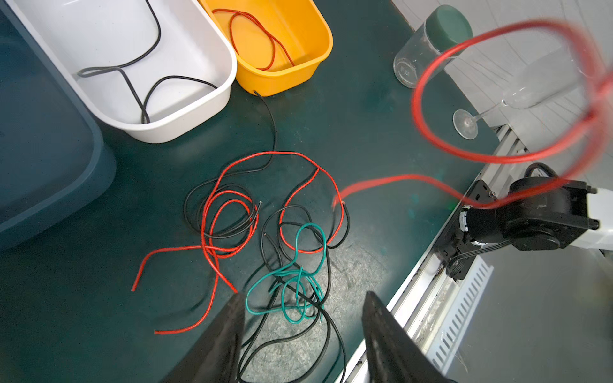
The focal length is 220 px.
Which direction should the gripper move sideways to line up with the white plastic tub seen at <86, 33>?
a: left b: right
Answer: a
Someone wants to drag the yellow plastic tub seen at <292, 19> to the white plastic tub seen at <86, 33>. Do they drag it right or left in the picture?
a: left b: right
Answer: a
